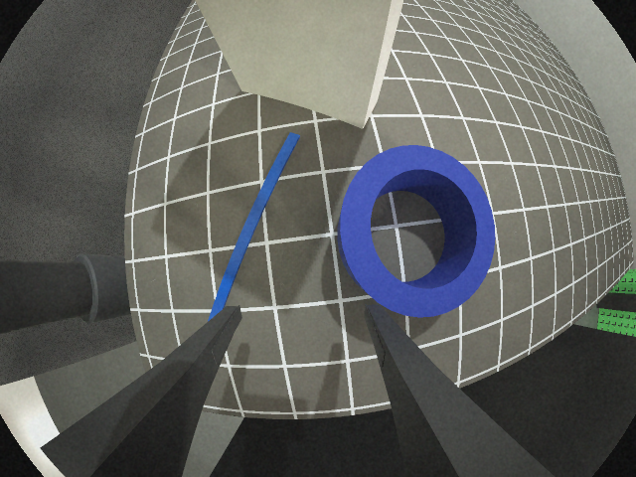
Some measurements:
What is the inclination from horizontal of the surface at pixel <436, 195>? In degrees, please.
90
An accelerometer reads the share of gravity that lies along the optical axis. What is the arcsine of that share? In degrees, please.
84
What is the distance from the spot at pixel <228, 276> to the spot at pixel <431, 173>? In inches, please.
7
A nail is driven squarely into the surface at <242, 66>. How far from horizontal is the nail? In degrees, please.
0
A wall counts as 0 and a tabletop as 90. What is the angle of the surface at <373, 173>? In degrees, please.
90
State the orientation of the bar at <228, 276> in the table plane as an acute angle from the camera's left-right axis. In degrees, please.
67
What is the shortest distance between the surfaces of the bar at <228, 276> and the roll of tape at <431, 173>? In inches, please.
2
